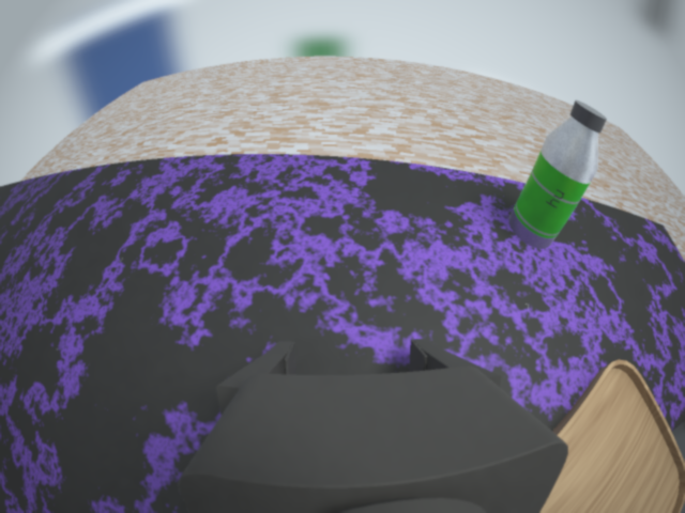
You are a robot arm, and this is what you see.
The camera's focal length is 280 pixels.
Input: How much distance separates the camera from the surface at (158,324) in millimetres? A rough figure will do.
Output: 176
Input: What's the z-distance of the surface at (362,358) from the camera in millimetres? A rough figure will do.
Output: 167
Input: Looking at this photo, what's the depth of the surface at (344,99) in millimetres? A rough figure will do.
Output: 2109
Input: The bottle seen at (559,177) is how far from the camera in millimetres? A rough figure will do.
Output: 172
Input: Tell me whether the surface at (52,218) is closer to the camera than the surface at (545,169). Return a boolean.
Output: False
